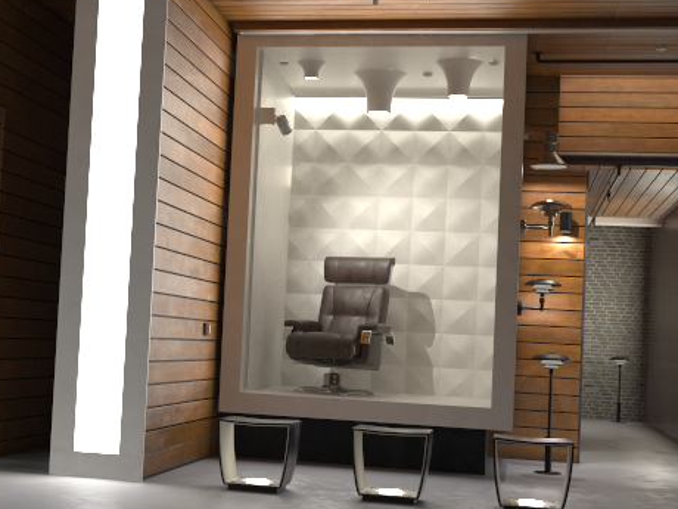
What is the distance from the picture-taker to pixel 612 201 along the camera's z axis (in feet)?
47.7

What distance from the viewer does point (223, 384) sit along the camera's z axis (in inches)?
360

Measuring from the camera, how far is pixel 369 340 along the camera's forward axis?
381 inches

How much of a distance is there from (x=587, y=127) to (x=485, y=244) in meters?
2.05

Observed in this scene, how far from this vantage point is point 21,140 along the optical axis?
334 inches

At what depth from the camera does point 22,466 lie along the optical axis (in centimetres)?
769

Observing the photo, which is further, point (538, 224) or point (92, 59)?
point (538, 224)

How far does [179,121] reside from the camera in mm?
7938

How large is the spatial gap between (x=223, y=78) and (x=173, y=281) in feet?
5.95

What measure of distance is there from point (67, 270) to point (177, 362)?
3.28 feet

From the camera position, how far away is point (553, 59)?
984 cm

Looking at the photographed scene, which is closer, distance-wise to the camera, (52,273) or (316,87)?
(52,273)

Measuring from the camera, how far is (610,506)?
766 centimetres

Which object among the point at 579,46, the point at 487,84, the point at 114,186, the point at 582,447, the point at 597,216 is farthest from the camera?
the point at 597,216

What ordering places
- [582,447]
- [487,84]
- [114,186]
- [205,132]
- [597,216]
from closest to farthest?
1. [114,186]
2. [205,132]
3. [487,84]
4. [582,447]
5. [597,216]

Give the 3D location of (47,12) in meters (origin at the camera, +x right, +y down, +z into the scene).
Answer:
(-2.01, -1.67, 8.88)

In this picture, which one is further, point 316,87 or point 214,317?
point 316,87

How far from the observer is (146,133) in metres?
7.54

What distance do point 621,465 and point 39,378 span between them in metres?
4.66

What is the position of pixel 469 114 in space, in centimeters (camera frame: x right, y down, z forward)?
(104, -113, 1073)

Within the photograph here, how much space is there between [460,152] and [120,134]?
3.88 metres

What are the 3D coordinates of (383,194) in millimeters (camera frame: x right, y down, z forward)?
(361, -495, 10803)

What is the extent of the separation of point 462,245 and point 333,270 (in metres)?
1.07
